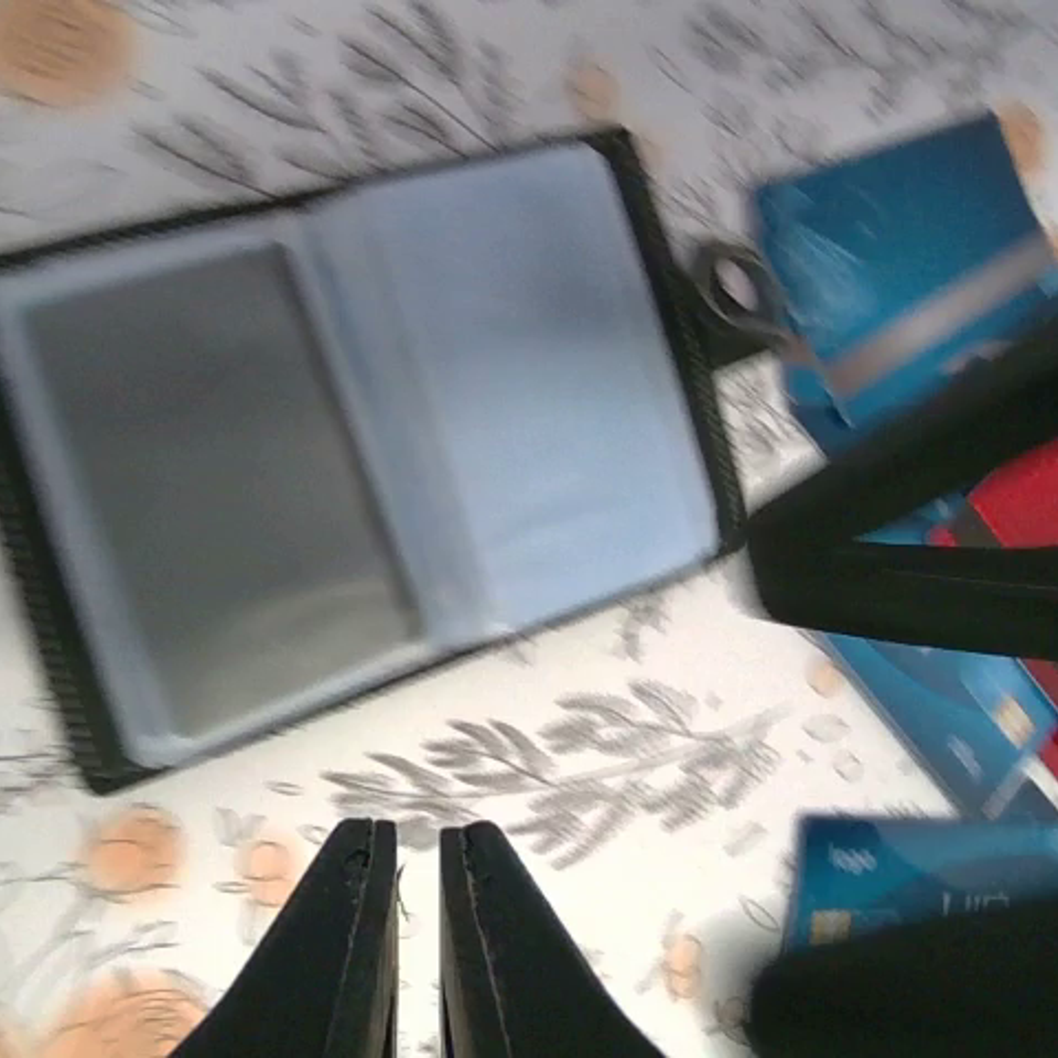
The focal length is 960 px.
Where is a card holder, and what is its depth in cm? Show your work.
Pixel: (340, 406)
Edge pixels: (3, 537), (691, 308)
Size in the image = sqrt((691 - 3)^2 + (537 - 308)^2) = 725 px
Actual size: about 15.8 cm
Distance from the camera = focal length * actual size / size in the image = 960 * 15.8 / 725 = 20.9 cm
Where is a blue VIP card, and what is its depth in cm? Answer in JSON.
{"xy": [891, 871], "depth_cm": 23.1}
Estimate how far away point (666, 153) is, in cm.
22.7
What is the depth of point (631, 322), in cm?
22.0
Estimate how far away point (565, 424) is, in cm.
21.5
